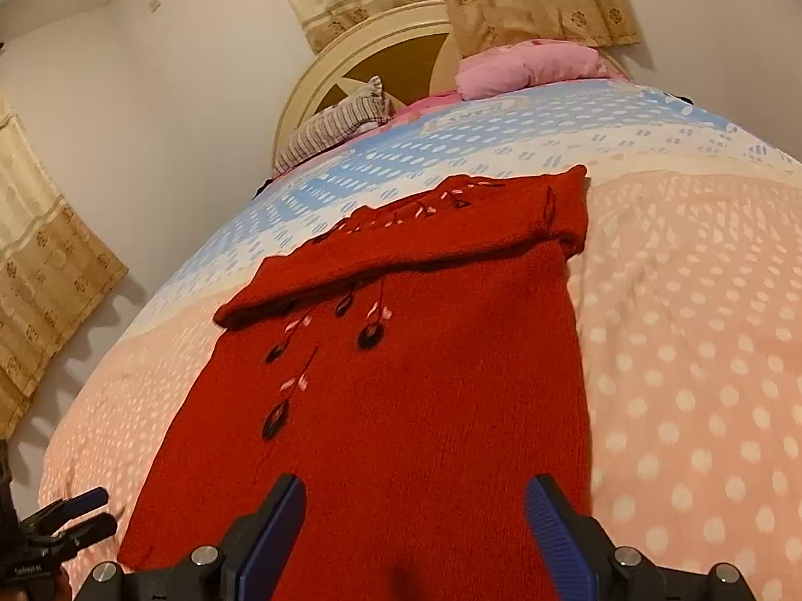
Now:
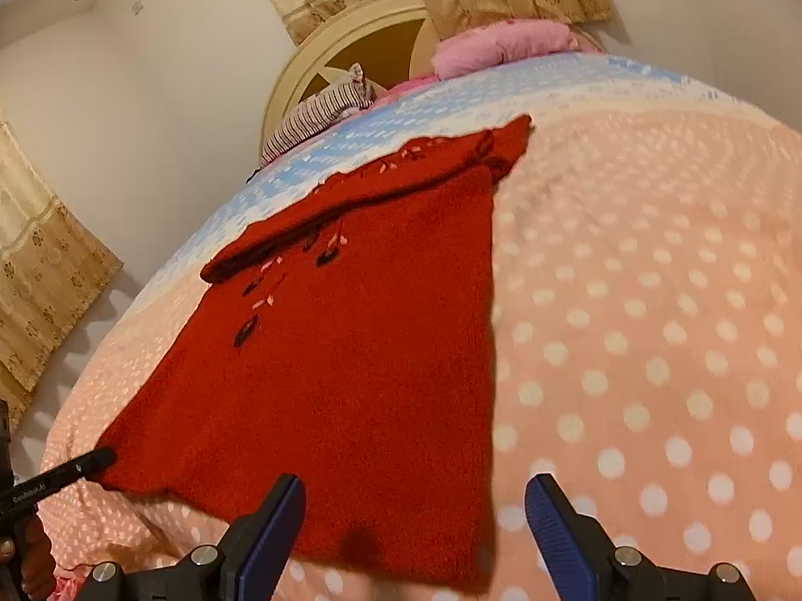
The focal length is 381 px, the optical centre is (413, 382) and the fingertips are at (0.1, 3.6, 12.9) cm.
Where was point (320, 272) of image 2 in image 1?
[361, 356]
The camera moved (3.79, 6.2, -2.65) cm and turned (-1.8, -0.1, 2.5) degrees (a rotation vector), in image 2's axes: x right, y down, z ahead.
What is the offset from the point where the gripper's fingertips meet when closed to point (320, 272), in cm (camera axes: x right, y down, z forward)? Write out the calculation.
Same point in image 1: (361, 356)
Lens distortion: too large to triangulate
Depth ≈ 27.2 cm
Right of the camera ≈ -7.0 cm
Down from the camera ≈ -8.3 cm
Offset = (right, down, depth) − fingertips = (-7.0, -8.3, 27.2) − (0.1, 3.6, 12.9) = (-7.1, -11.9, 14.3) cm
Is that point where the fingertips would close? no
